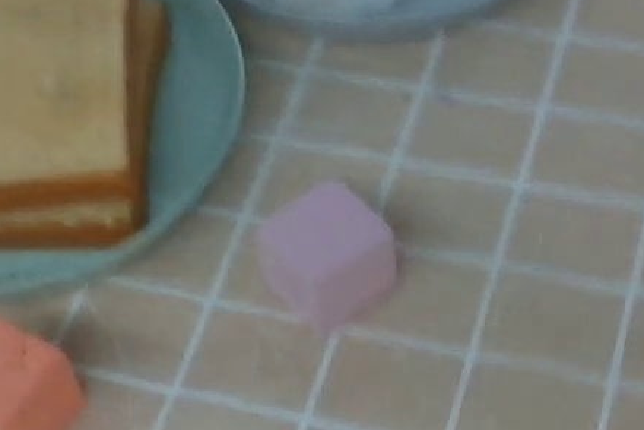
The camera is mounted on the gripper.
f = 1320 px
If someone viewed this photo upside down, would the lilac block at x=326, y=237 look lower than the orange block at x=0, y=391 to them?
Yes.
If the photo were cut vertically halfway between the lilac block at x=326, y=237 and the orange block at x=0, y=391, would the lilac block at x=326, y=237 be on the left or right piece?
Right.
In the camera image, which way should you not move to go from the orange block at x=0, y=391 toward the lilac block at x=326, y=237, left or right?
Left.
